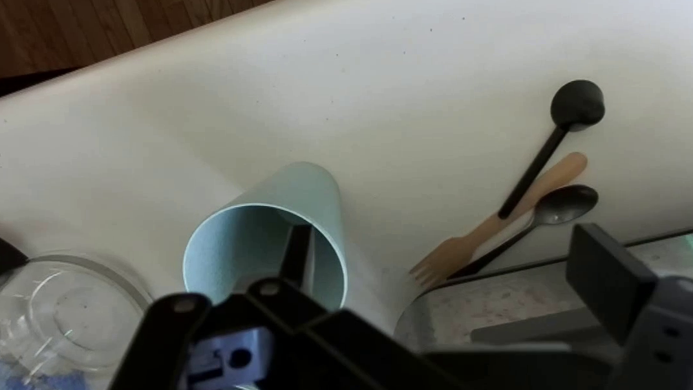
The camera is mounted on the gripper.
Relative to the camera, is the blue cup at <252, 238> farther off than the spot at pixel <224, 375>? Yep.
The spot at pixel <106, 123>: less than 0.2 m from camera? Nope.
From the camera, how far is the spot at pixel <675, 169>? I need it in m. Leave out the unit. 0.334
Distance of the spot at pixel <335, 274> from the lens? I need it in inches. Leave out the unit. 10.2
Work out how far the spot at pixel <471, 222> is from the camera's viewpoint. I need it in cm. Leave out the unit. 36.1
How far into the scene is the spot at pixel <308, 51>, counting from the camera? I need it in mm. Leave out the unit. 328
